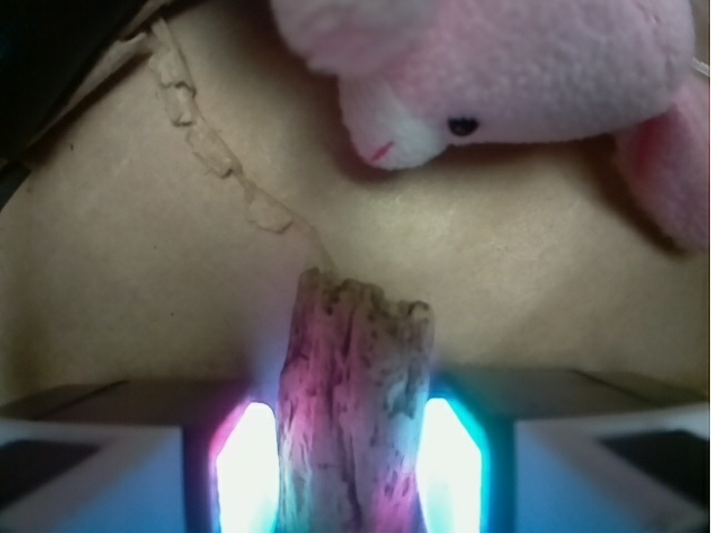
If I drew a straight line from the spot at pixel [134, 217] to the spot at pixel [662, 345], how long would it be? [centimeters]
8.2 cm
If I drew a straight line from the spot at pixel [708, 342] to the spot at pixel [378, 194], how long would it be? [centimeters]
6.0 cm
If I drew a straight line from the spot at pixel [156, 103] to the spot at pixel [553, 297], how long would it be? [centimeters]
6.4 cm
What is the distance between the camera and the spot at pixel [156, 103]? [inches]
2.0 in
